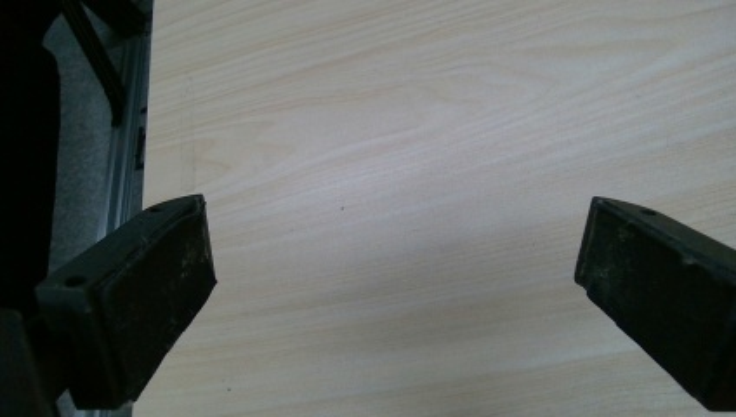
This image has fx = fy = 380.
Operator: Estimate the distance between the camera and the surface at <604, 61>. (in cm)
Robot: approximately 18.7 centimetres
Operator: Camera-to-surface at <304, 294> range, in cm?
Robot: approximately 18.5 centimetres
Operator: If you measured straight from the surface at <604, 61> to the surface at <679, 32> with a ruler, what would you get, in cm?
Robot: approximately 3.7 centimetres
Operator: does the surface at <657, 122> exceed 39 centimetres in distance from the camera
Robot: no
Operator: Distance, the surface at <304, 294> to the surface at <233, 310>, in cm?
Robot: approximately 3.9 centimetres
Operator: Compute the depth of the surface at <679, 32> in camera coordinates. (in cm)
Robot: approximately 18.4 centimetres
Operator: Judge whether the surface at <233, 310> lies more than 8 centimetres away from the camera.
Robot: yes
